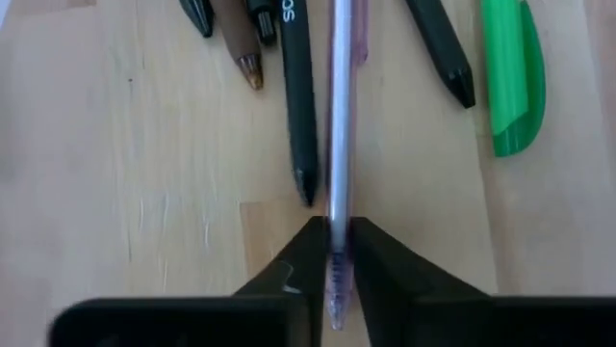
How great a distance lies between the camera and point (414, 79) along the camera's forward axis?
102 millimetres

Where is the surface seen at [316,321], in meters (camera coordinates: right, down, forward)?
(0.001, 0.031, 0.068)

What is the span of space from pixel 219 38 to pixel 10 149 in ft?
0.262

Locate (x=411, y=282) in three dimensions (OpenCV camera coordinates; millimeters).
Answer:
(20, 21, 63)

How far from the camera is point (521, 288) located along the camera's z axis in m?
0.101

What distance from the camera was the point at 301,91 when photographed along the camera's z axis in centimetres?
9.4

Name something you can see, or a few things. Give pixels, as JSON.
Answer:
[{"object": "clear purplish pen", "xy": [339, 115]}]

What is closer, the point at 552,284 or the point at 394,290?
the point at 394,290

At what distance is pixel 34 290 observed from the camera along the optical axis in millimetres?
103

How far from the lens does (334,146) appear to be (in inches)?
3.72

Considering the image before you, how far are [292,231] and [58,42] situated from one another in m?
0.101

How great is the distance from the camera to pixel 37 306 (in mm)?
103

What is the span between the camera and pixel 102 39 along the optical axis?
0.103m

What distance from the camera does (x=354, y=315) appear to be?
0.317ft

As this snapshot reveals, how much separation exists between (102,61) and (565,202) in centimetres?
16.0

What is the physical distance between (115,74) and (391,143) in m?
0.095

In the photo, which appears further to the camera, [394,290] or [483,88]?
[483,88]
